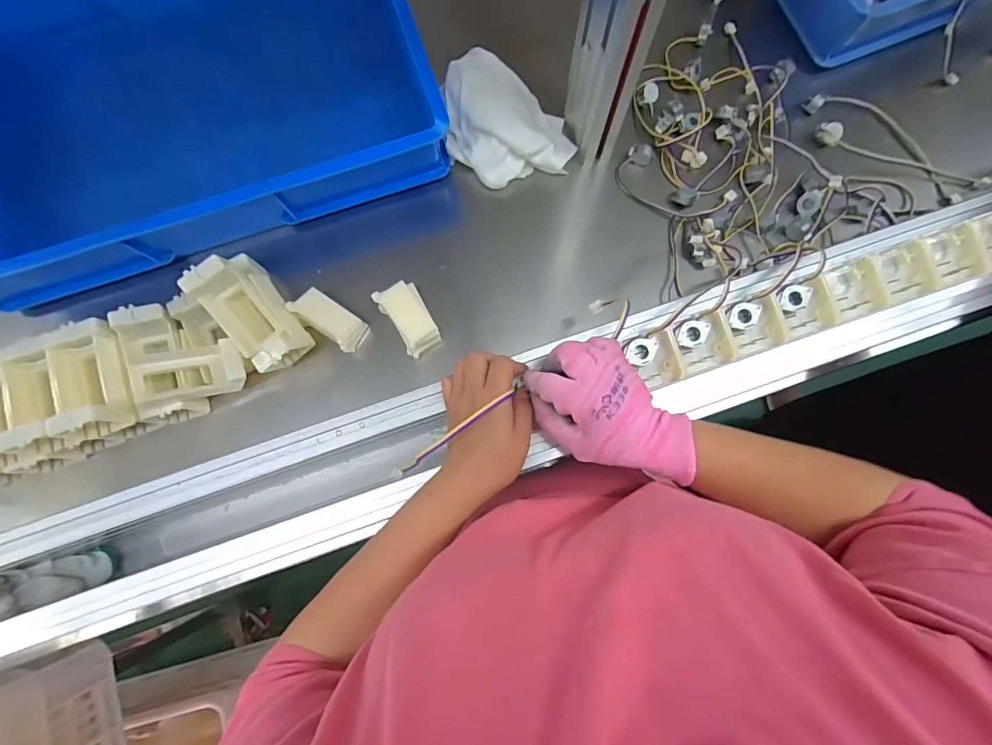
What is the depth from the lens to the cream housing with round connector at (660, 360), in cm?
41.9
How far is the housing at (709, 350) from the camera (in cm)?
42.1
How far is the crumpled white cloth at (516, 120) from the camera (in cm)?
57.8
